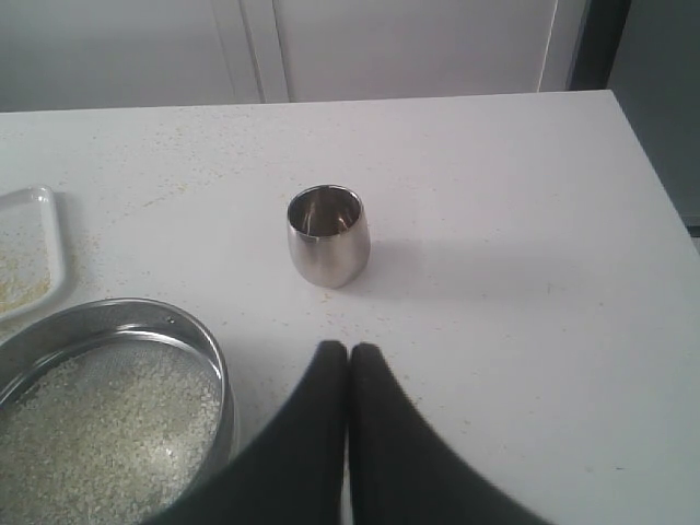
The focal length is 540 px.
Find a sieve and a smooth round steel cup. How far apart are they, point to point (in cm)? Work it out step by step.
Sieve: pixel (129, 366), depth: about 46.0 cm
Smooth round steel cup: pixel (326, 221), depth: about 50.3 cm
Offset across the image: about 20.7 cm
Depth offset = 50.3 - 46.0 = 4.3 cm
Distance = sqrt(offset across the image^2 + depth offset^2) = sqrt(20.7^2 + 4.3^2) = 21.1 cm
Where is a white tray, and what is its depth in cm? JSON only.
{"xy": [33, 261], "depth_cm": 56.0}
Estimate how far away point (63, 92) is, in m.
1.207
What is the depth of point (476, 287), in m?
0.489
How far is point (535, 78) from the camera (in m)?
1.110
